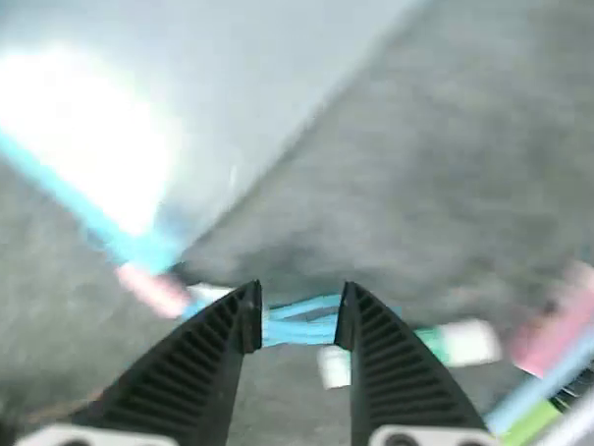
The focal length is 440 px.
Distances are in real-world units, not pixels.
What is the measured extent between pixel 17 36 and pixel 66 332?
13.4 centimetres

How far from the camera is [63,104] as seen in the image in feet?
0.60

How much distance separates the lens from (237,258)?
0.682 feet

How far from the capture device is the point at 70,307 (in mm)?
213

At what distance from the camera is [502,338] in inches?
8.90

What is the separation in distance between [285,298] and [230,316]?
0.10m

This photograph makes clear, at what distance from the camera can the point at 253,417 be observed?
0.782 feet

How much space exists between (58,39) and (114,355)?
146 millimetres

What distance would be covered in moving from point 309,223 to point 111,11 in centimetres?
11.7

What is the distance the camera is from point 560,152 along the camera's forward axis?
19.8cm

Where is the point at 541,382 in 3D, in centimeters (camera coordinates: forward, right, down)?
(22.8, 12.7, 8.3)

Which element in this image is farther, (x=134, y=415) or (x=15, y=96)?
(x=15, y=96)

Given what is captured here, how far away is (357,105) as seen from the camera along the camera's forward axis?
18.8cm

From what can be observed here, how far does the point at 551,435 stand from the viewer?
250 millimetres

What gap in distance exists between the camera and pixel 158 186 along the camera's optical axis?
7.70 inches

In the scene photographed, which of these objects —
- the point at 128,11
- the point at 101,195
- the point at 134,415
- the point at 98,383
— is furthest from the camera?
the point at 98,383

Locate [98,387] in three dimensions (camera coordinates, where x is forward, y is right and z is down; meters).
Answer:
(0.229, -0.102, 0.085)

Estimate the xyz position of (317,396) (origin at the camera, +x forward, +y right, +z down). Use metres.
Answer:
(0.235, 0.011, 0.092)

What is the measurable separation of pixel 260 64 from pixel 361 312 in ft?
0.38

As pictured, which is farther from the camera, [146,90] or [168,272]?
[168,272]

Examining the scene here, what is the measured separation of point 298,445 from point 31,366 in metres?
0.15

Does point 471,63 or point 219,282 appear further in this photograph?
point 219,282

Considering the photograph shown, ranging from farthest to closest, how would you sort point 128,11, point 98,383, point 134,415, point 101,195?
point 98,383
point 101,195
point 128,11
point 134,415
